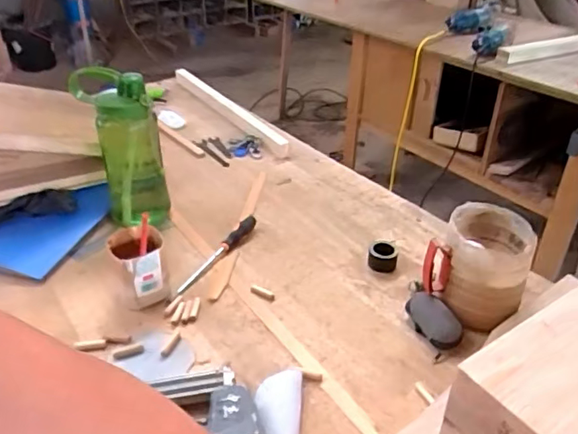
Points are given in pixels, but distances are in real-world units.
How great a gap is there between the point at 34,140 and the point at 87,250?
0.653ft

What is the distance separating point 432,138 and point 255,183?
1332 millimetres

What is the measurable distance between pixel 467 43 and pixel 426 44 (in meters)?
0.22

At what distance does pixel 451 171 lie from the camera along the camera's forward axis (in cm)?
204.3

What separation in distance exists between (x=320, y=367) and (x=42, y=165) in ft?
2.05

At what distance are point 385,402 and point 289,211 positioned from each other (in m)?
0.43

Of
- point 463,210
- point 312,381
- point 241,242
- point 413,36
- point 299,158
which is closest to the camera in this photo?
point 312,381

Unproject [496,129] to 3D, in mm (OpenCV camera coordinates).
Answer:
(771, -325, 1950)

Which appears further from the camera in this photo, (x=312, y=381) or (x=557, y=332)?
(x=312, y=381)

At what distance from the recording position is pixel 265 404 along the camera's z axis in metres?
0.62

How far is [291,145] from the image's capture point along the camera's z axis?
1.20 m

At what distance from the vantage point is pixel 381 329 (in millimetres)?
755

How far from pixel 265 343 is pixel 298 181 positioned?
43.6 cm

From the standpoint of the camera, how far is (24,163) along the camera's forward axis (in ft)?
3.09

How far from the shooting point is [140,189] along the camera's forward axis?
98.1 cm

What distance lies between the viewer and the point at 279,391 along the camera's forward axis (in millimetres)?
642

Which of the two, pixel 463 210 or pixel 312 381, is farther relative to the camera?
pixel 463 210

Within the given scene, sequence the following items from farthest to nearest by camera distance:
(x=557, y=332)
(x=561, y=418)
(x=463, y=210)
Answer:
1. (x=463, y=210)
2. (x=557, y=332)
3. (x=561, y=418)

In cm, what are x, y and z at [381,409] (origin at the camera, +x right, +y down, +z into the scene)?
(11.0, 23.0, 64.0)

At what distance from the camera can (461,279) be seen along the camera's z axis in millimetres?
727

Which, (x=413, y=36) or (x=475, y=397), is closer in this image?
(x=475, y=397)

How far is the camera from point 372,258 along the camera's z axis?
2.806ft

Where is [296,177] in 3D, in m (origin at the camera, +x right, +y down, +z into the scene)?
(0.015, -0.081, 1.092)
